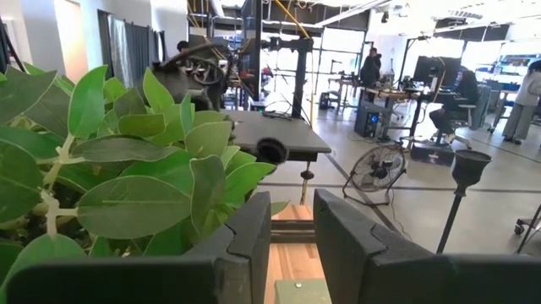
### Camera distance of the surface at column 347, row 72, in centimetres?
around 518.2 cm

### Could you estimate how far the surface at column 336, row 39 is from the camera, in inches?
around 199.1 in

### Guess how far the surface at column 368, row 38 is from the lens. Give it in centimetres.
around 500.8 cm

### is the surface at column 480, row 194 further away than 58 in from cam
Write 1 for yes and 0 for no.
1

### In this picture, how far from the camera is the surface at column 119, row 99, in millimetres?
around 153 mm

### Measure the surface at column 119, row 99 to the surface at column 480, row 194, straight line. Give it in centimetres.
around 376.2 cm

